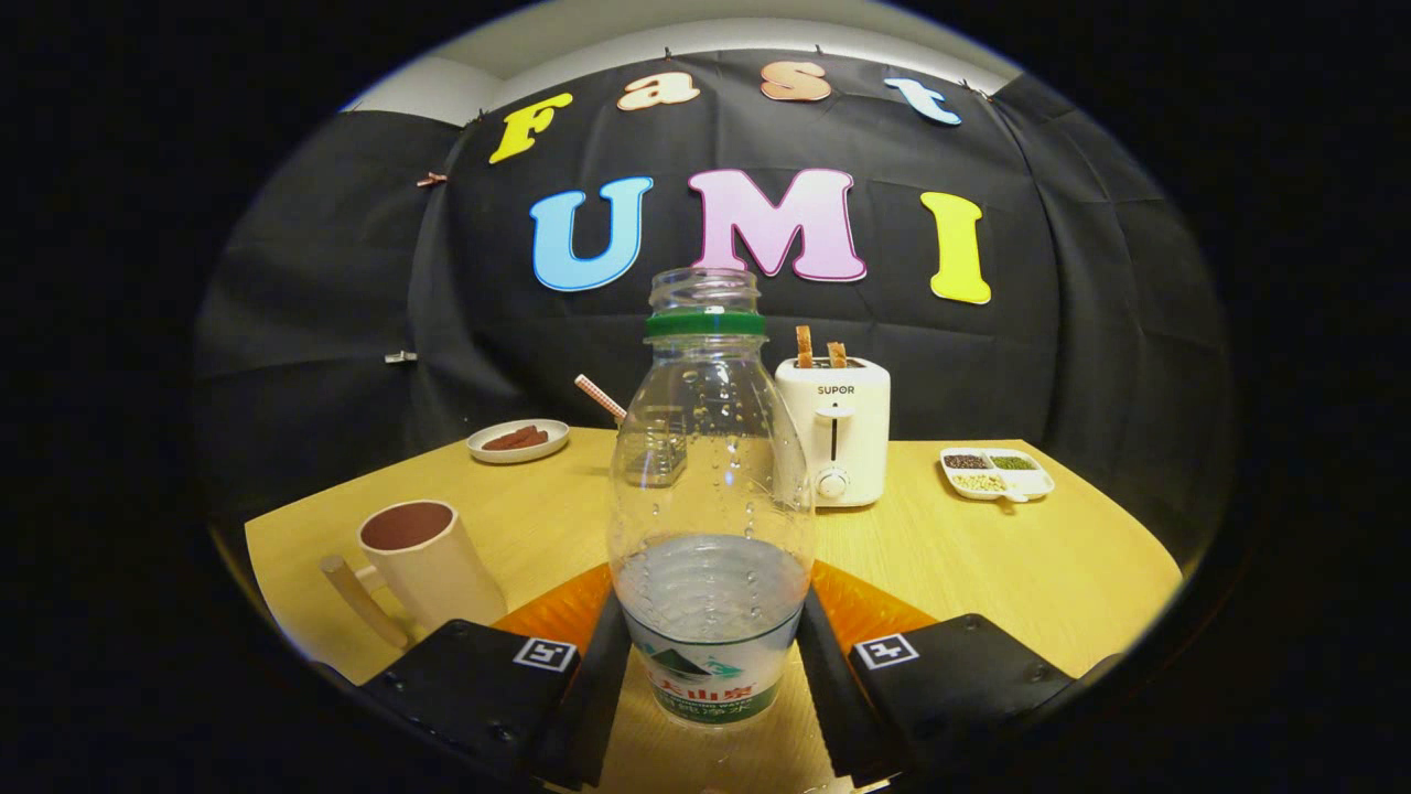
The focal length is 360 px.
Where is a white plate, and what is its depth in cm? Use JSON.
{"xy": [497, 455], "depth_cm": 52.3}
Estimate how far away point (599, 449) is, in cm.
60.6
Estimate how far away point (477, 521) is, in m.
0.335
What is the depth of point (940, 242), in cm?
54.0
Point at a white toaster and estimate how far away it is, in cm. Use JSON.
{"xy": [840, 398], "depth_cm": 33.3}
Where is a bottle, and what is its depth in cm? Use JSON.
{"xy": [712, 494], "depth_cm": 9.0}
